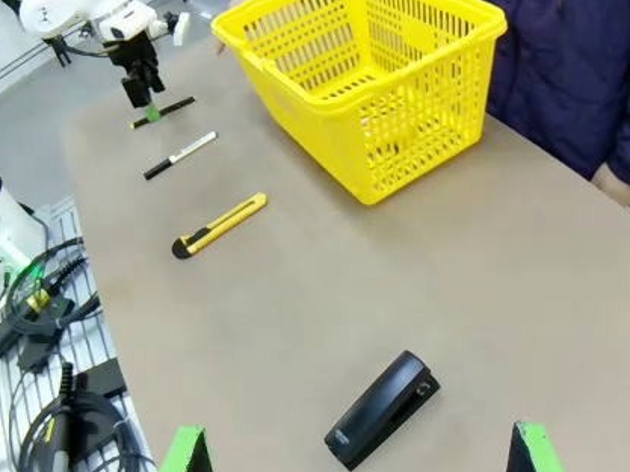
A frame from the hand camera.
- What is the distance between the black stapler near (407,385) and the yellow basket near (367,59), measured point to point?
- 58.7 cm
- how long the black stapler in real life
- 11.3 cm
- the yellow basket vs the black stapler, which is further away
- The yellow basket
